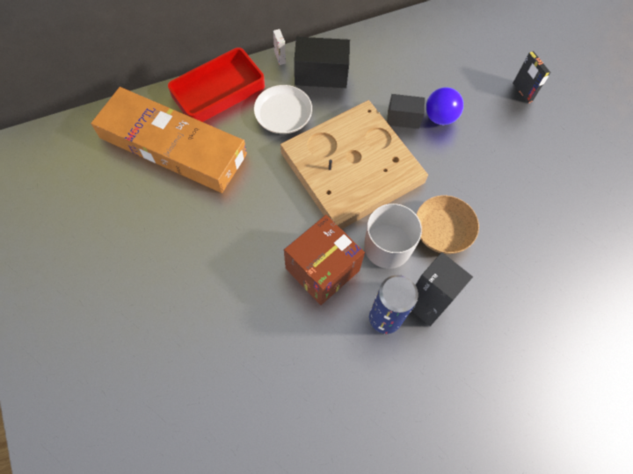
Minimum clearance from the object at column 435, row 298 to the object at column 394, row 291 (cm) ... 1
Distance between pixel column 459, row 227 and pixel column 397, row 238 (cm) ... 11
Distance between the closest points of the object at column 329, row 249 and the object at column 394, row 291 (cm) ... 6
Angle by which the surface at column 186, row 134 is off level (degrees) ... 0
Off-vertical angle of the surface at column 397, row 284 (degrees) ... 90
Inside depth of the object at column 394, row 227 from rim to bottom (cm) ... 7
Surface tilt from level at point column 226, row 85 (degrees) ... 0
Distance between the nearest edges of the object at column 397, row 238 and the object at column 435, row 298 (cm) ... 4
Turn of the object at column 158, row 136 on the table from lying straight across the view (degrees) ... 26
